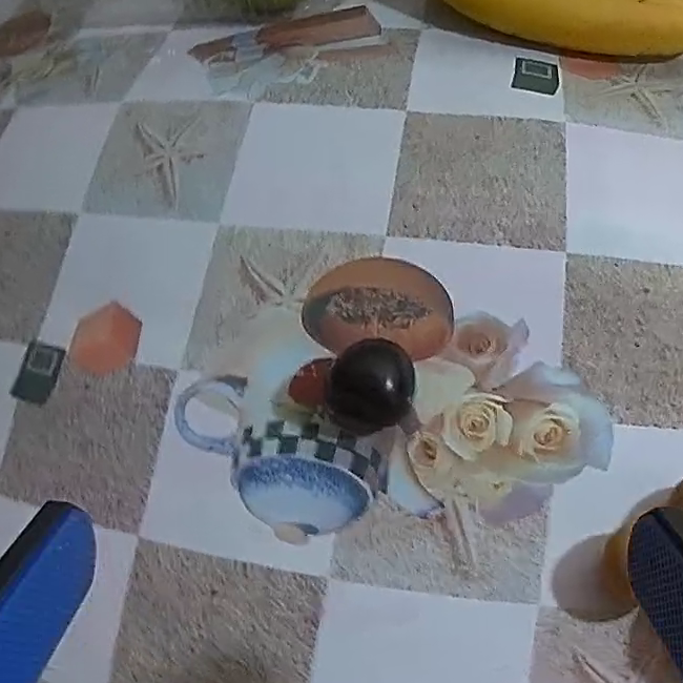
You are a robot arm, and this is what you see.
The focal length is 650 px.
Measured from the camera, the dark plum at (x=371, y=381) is 0.19 metres away.
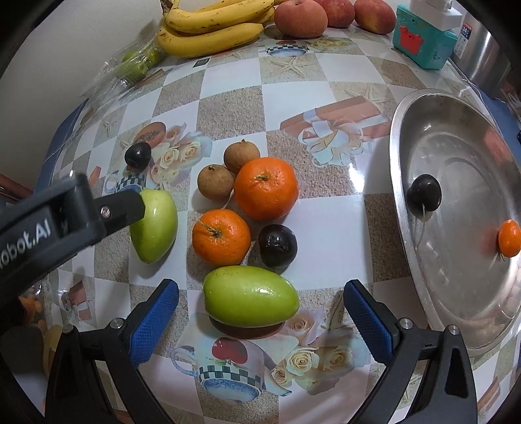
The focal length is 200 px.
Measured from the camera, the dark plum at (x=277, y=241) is 0.11 metres away.
